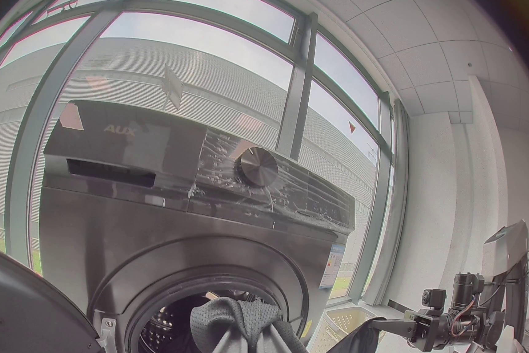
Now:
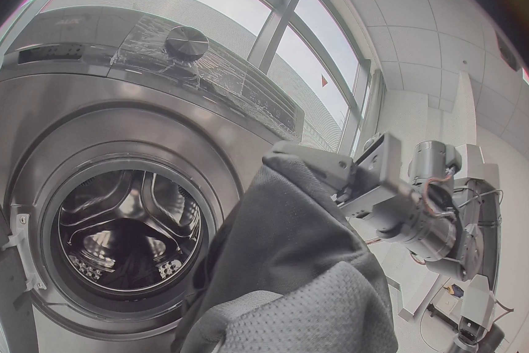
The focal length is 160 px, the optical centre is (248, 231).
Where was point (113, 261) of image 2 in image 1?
[170, 325]
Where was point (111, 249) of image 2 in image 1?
[169, 315]
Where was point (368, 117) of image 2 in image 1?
[399, 152]
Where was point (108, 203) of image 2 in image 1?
hidden
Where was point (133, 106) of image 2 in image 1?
[216, 237]
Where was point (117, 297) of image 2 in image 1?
out of view
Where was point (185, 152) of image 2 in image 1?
[261, 268]
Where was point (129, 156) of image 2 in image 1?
[214, 279]
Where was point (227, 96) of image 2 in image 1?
[296, 214]
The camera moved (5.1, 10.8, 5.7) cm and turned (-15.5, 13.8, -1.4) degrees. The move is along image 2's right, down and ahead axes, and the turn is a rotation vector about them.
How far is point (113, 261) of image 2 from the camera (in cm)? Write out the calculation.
Match in image 1: (170, 325)
Lens distortion: too large to triangulate
Depth ≈ 45.7 cm
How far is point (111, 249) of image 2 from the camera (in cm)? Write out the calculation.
Match in image 1: (169, 315)
Lens distortion: too large to triangulate
Depth ≈ 44.2 cm
